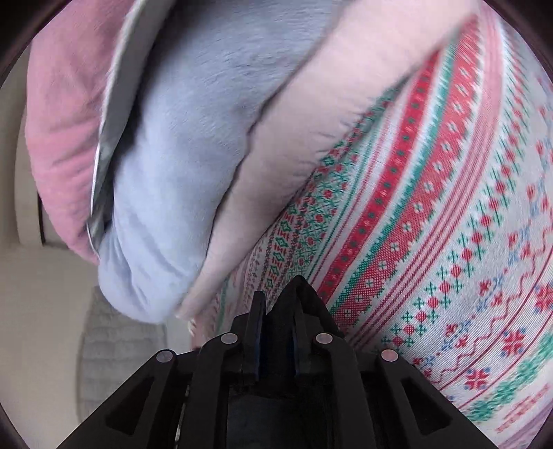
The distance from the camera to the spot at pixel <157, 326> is 120.5 centimetres.
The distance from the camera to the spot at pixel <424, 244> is 11.6 centimetres.
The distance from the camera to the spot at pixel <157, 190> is 17.0 centimetres.
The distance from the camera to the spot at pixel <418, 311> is 11.4 centimetres.
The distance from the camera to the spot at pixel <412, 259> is 12.2 centimetres.
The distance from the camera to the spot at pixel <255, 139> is 15.3 centimetres.
